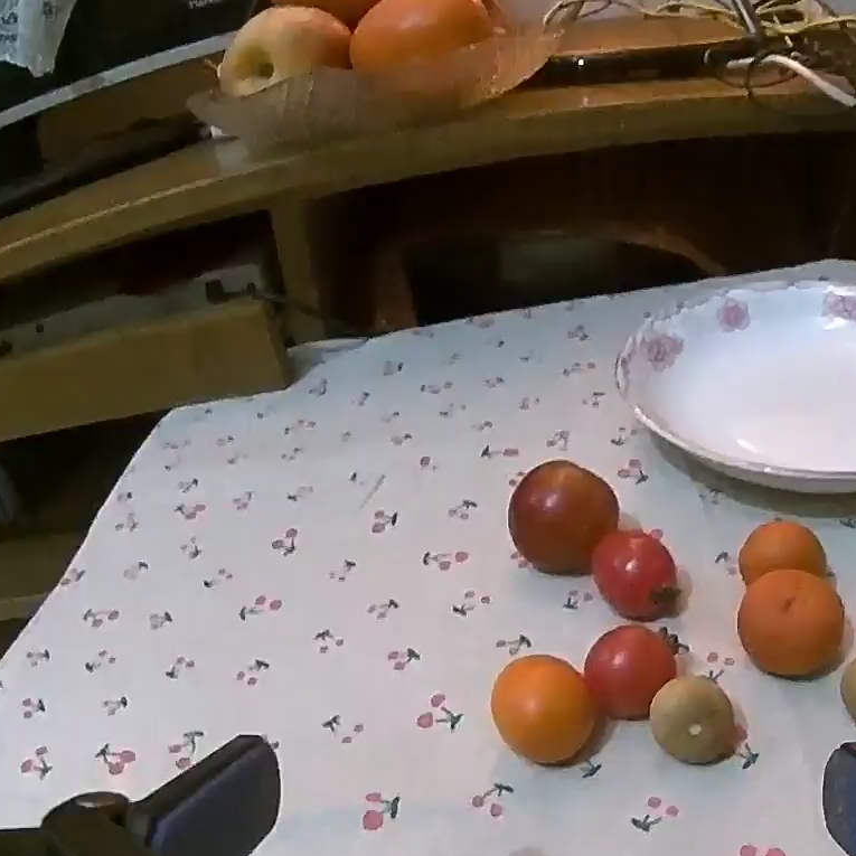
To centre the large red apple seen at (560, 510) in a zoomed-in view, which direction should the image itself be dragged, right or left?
Left
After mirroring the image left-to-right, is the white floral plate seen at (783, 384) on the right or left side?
Left
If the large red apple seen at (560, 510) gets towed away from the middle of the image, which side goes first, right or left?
Right
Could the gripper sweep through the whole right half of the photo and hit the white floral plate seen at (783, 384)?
Yes
